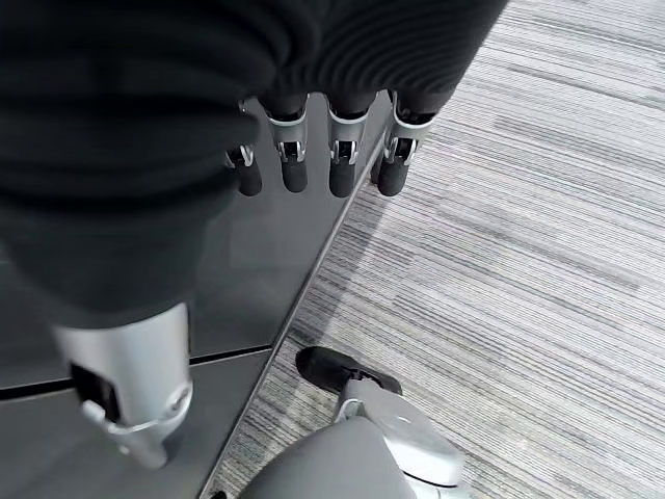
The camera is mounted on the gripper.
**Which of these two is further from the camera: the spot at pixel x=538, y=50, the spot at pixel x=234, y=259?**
spot at pixel x=538, y=50

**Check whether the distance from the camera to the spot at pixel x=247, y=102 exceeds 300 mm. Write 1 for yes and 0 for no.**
0

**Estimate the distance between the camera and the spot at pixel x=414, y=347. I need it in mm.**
566

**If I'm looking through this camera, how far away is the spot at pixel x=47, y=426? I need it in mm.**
168

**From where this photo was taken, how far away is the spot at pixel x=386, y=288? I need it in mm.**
598

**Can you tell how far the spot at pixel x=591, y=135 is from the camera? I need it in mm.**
573

